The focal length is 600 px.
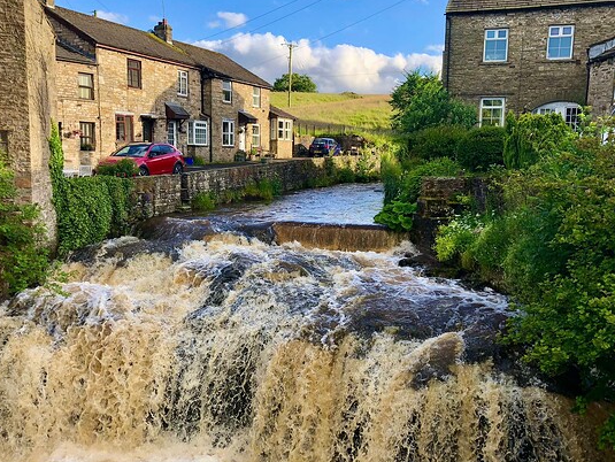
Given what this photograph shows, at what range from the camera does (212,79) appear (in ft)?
126

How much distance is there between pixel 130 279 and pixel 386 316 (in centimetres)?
627

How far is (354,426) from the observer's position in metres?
8.83

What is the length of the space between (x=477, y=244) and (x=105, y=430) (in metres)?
8.34

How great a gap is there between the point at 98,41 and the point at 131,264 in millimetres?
19357

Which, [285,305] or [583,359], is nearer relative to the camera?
[583,359]

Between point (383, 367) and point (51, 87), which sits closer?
point (383, 367)

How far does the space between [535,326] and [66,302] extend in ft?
29.0

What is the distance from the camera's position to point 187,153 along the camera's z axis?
36.8 m

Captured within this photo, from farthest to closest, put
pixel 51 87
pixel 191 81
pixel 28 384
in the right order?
1. pixel 191 81
2. pixel 51 87
3. pixel 28 384

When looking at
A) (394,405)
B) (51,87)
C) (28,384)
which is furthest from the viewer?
(51,87)

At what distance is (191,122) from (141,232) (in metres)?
20.9

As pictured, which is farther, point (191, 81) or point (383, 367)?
point (191, 81)

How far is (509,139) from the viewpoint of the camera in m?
17.9

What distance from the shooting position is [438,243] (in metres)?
14.6

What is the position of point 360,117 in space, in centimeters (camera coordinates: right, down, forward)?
(630, -1356, 7302)

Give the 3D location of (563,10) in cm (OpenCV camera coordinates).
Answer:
(1204, -1035, 2923)

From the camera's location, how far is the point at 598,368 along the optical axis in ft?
23.5

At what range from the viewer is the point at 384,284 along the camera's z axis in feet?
41.5

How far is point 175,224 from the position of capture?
671 inches

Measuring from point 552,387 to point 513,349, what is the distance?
1027mm

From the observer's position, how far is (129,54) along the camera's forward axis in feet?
104

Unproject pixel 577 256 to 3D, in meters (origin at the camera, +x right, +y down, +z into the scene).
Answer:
(3.20, 0.31, 7.30)
